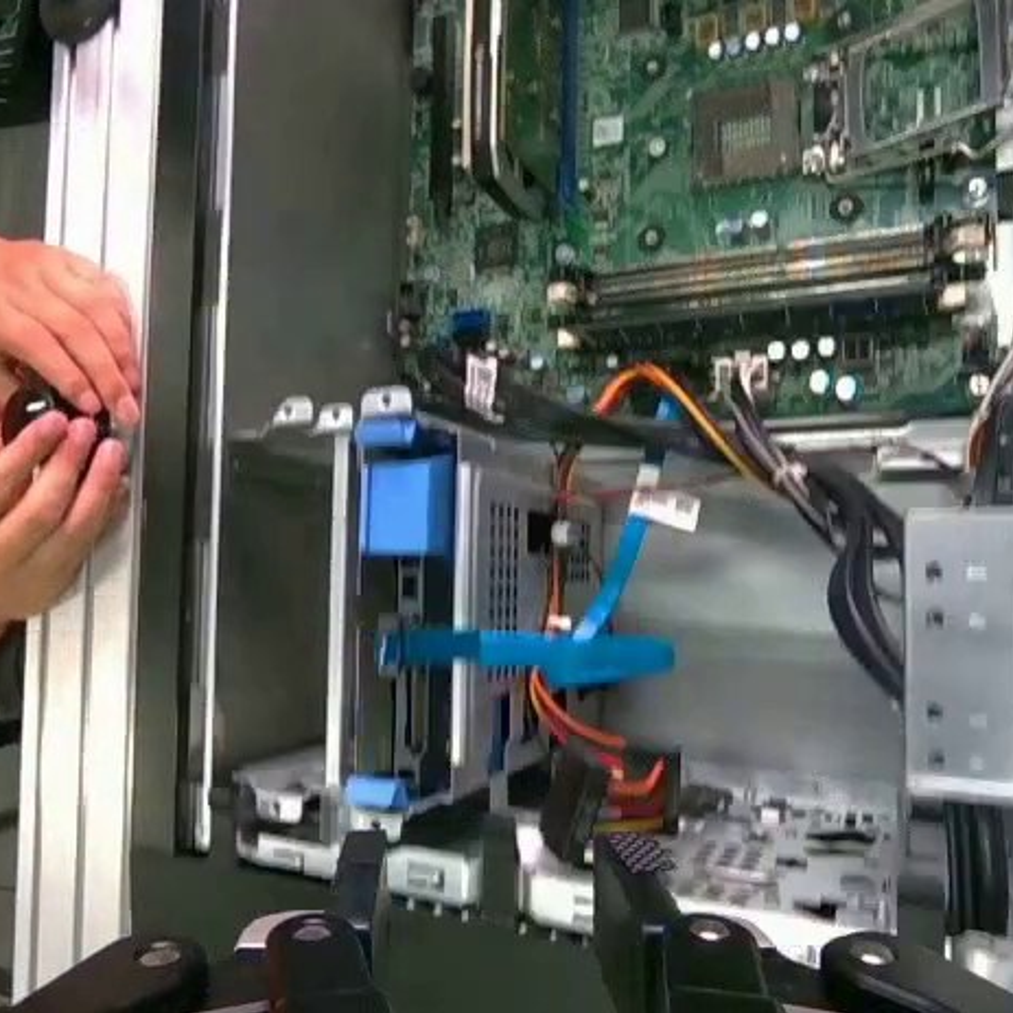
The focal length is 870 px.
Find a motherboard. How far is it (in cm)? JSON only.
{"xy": [703, 187], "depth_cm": 35.6}
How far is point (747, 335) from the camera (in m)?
0.338
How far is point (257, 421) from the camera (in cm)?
29.7
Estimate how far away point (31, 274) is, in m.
0.520
